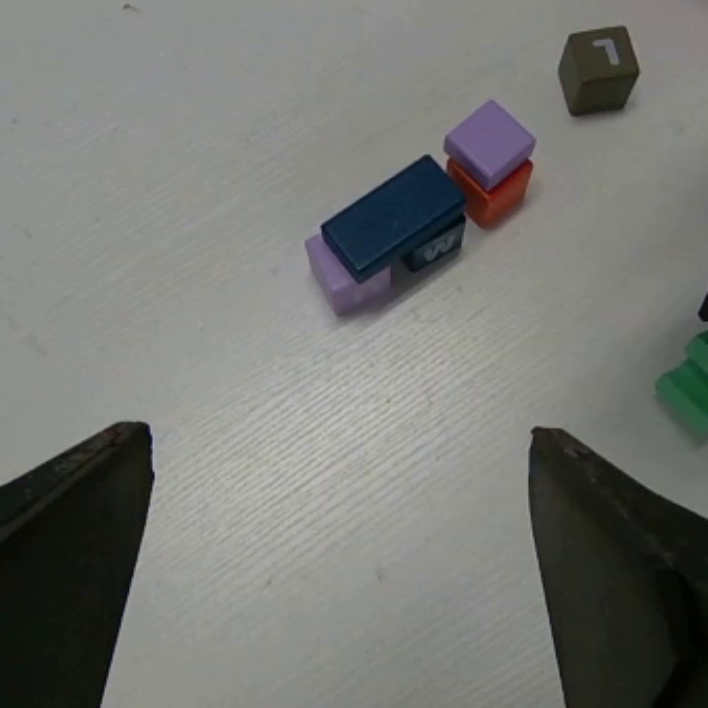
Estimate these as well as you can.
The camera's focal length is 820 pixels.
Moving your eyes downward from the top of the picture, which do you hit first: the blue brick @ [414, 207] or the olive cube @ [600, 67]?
the olive cube
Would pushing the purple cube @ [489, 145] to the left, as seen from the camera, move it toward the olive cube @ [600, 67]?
no
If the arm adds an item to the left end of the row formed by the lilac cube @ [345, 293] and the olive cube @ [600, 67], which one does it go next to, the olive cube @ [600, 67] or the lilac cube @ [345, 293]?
the lilac cube
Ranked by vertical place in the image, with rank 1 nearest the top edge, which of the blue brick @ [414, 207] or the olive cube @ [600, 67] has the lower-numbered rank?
the olive cube
